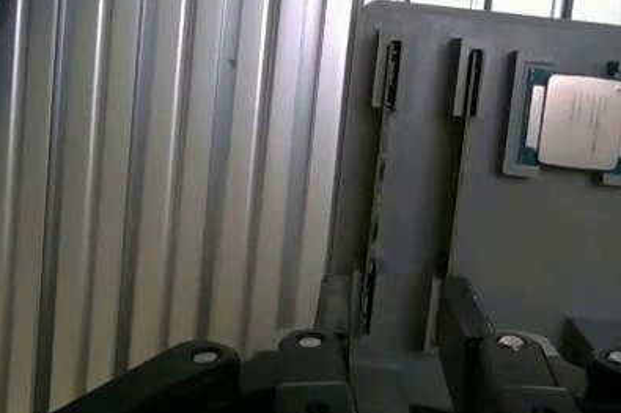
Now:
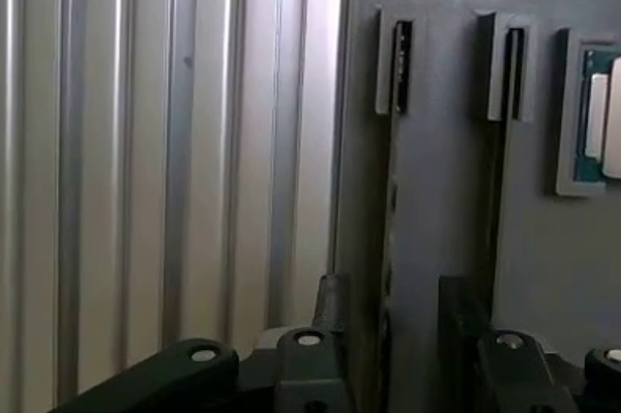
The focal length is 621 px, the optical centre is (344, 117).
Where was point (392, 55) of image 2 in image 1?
[385, 65]
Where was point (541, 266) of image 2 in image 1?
[491, 228]
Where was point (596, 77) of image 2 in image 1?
[536, 88]
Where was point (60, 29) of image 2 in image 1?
[137, 33]
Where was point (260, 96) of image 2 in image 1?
[285, 91]
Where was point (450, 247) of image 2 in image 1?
[423, 210]
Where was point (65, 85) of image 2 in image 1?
[139, 75]
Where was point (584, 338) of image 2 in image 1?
[521, 285]
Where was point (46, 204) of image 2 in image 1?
[120, 165]
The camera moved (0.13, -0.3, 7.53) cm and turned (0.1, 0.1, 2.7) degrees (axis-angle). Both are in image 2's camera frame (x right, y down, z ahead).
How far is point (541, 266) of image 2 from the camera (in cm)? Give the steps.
In image 1: (491, 228)
Lens distortion: small
With the camera's turn undone = (491, 228) rotated by (-0.1, -0.1, -2.7) degrees = (495, 222)
Shift in x = 495 - 541 = -46 px
Pixels from centre = 495 - 344 = 151 px
Depth = (focal length × move right - pixels from centre × move ahead) / shift = (621 × 0.13 - 151 × 7.53) / (-46) = (80.73 - 1137.03) / (-46) = -1056.3 / (-46) = 23.0 cm
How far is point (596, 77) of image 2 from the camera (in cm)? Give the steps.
In image 1: (536, 88)
Lens distortion: small
With the camera's turn undone = (536, 88) rotated by (-0.1, -0.1, -2.7) degrees = (533, 80)
Shift in x = 533 - 596 = -63 px
Pixels from centre = 533 - 344 = 189 px
Depth = (focal length × move right - pixels from centre × move ahead) / shift = (621 × 0.13 - 189 × 7.53) / (-63) = (80.73 - 1423.17) / (-63) = -1342.44 / (-63) = 21.3 cm
